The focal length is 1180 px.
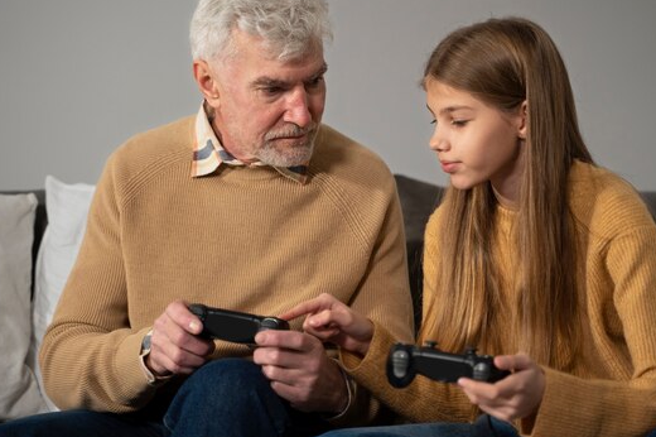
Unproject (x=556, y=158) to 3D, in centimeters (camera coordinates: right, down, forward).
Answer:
(36, -9, 184)

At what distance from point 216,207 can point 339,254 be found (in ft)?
0.74

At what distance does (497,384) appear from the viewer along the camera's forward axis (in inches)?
57.9

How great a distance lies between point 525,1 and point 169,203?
1.31 m

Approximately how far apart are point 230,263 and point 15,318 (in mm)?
683

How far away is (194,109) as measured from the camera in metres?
2.92

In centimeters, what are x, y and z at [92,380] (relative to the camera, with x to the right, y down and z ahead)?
(-38, 26, 189)

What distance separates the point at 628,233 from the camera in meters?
1.74

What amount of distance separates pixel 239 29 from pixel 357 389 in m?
0.62

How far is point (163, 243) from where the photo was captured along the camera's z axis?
200cm

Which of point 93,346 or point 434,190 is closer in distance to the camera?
point 93,346

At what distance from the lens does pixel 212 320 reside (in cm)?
169

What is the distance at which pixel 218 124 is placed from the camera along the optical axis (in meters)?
2.08

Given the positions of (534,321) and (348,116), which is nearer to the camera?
(534,321)

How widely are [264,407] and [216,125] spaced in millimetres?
593

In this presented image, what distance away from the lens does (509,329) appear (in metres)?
1.93

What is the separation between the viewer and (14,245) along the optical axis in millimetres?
2508

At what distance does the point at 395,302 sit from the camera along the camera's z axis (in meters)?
2.03

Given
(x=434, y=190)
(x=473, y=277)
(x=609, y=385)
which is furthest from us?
(x=434, y=190)

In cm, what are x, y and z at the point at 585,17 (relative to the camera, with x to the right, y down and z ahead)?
(65, -51, 296)

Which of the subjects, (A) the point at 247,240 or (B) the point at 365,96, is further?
(B) the point at 365,96

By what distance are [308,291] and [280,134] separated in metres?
0.27

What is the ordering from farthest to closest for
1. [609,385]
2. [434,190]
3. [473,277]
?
[434,190] > [473,277] > [609,385]
